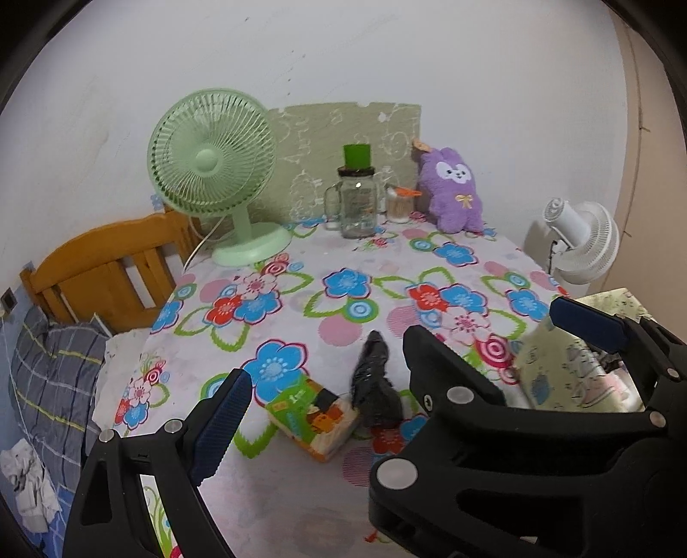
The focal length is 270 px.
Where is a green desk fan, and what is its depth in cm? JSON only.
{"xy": [215, 172], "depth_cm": 32.3}
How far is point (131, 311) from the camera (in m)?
0.647
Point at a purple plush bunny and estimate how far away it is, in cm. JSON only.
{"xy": [452, 189], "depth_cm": 50.9}
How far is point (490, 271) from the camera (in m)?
0.412
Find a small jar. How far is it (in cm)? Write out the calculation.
Pixel: (397, 204)
Edge pixels: (385, 202), (414, 208)
Apparent size = √((414 − 385)² + (208 − 202)²) = 30 px
Actual size ≈ 6.7 cm
Distance from the camera = focal length × actual size / apparent size = 270 × 6.7 / 30 = 60.3 cm
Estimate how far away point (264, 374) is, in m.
0.275
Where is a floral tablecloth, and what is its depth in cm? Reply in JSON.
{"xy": [344, 275], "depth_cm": 41.9}
